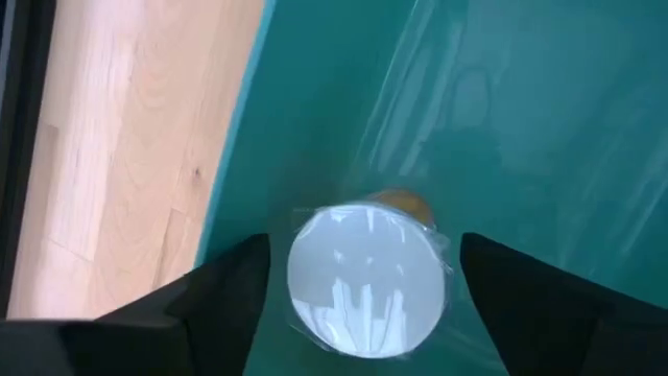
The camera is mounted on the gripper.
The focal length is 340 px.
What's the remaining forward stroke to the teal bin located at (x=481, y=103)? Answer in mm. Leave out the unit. 46
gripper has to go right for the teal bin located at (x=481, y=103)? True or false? true
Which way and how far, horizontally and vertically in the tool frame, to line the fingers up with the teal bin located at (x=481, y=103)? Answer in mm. right: 49, up: 42
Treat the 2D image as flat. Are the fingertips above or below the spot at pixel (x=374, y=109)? below
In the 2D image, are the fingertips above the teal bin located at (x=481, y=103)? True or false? false
